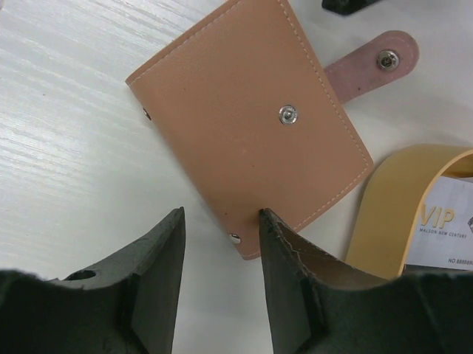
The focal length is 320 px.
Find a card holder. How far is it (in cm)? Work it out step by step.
Position in the image: (233, 91)
Edges: (195, 25), (320, 214)
Apparent size = √((320 - 195)² + (214 - 25)²) = 227 px
Real size ≈ 10.2 cm
Depth = focal length × real size / apparent size = 320 × 10.2 / 227 = 14.4 cm
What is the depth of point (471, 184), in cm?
18.6
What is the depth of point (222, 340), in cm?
18.2
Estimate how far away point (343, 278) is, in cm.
6.9
